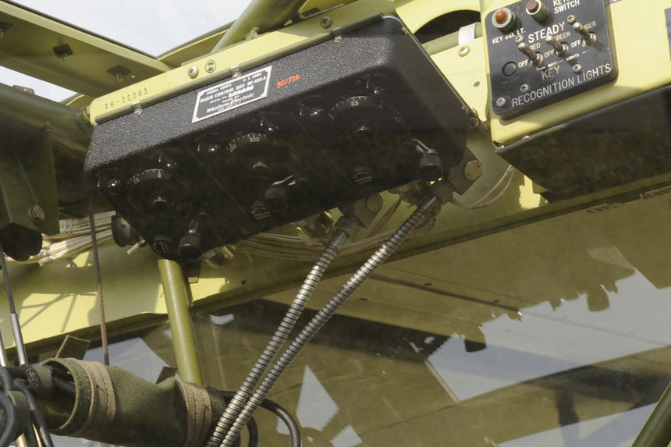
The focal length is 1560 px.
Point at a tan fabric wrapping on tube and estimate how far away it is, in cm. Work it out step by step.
Pixel: (137, 409)
Edges: (47, 366), (212, 426)
Span in the image = sqrt((212 - 47)^2 + (426 - 366)^2) = 176 px
Real span ≈ 11.6 cm
Depth = focal length * real span / span in the image = 1560 * 11.6 / 176 = 102.8 cm
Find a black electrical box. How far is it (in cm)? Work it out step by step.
Pixel: (279, 141)
Edges: (103, 192), (453, 90)
Span in the image = sqrt((453 - 103)^2 + (192 - 90)^2) = 365 px
Real span ≈ 25.2 cm
Depth = focal length * real span / span in the image = 1560 * 25.2 / 365 = 107.7 cm
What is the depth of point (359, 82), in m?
1.039
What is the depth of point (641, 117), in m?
1.036
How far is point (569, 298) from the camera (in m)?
1.118
